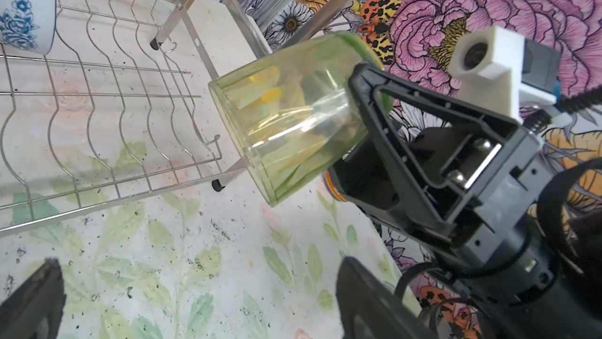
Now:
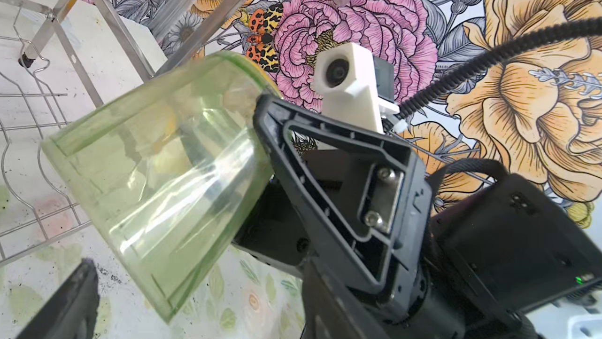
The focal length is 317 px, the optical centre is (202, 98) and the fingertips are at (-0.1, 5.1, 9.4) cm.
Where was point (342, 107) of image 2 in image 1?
[471, 91]
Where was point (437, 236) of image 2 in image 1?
[580, 234]
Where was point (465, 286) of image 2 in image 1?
out of view
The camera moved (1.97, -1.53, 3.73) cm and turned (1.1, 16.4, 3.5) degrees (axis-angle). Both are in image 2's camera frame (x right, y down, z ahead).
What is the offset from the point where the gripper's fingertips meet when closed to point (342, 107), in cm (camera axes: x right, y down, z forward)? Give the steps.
In image 1: (471, 91)
Lens distortion: small
Corrected for the turn = (471, 91) rotated by (-1.1, -16.4, -3.5) degrees = (342, 87)
Shift in y = 87 - 107 = -20 px
Pixels from centre = 87 - 98 = -11 px
Depth = (focal length * move down - pixels from centre * move ahead) / shift = (317 * (-1.53) - (-11) * 3.73) / (-20) = (-485.01 - (-41.03)) / (-20) = -443.98 / (-20) = 22.2 cm
Right of the camera = (x - centre x) * depth / focal length = (342 - 202) * 22.2 / 317 = 9.8 cm
Down from the camera = (y - centre y) * depth / focal length = (107 - 98) * 22.2 / 317 = 0.6 cm
Offset = (right, down, depth) - fingertips = (9.8, 0.6, 22.2) - (-0.1, 5.1, 9.4) = (9.9, -4.5, 12.8) cm
Would the fingertips close on that exact spot? no
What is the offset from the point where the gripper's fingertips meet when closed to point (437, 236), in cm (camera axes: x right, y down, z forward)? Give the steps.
In image 1: (580, 234)
Lens distortion: small
Corrected for the turn = (580, 234) rotated by (-1.1, -16.4, -3.5) degrees = (420, 193)
Shift in y = 193 - 236 = -43 px
Pixels from centre = 193 - 98 = 95 px
Depth = (focal length * move down - pixels from centre * move ahead) / shift = (317 * (-1.53) - 95 * 3.73) / (-43) = (-485.01 - 354.35) / (-43) = -839.36 / (-43) = 19.5 cm
Right of the camera: about 14.5 cm
Down from the camera: about 8.0 cm
Offset = (right, down, depth) - fingertips = (14.5, 8.0, 19.5) - (-0.1, 5.1, 9.4) = (14.6, 2.9, 10.1) cm
Would the fingertips close on that exact spot? no
